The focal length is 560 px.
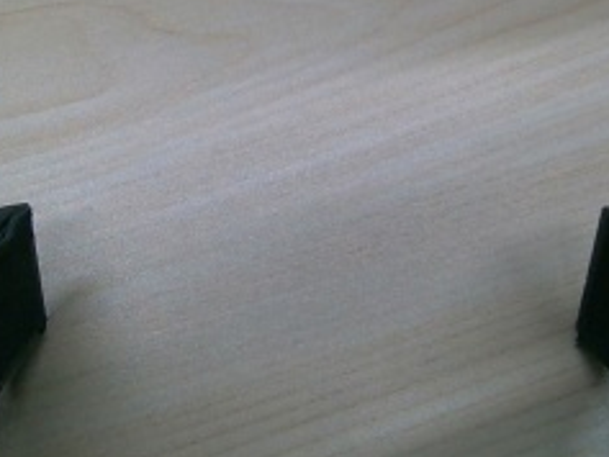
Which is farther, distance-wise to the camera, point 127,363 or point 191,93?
point 191,93

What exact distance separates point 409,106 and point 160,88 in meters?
0.053

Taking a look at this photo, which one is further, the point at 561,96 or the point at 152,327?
the point at 561,96

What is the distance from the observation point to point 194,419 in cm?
9.1

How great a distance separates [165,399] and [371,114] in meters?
0.068

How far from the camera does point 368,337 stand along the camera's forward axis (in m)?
0.098

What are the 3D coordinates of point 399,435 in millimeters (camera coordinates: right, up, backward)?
(15, -33, -93)

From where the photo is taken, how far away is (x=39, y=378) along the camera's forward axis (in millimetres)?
91

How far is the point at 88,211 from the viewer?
10.3 centimetres

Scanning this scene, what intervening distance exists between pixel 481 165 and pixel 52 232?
0.084 metres

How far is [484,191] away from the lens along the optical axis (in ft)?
0.365

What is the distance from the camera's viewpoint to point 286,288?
0.330ft

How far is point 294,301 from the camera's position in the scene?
10.0cm

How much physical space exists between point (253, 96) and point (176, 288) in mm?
44

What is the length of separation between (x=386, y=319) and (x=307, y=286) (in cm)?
1.5

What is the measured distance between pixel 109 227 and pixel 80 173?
14 mm

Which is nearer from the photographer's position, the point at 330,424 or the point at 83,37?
the point at 330,424

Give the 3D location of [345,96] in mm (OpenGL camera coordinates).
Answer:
(8, 28, -118)

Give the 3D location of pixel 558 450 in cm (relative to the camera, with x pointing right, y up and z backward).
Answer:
(4.0, -3.5, -9.4)

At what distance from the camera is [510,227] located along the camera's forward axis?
0.356ft

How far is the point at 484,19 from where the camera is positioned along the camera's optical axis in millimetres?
129
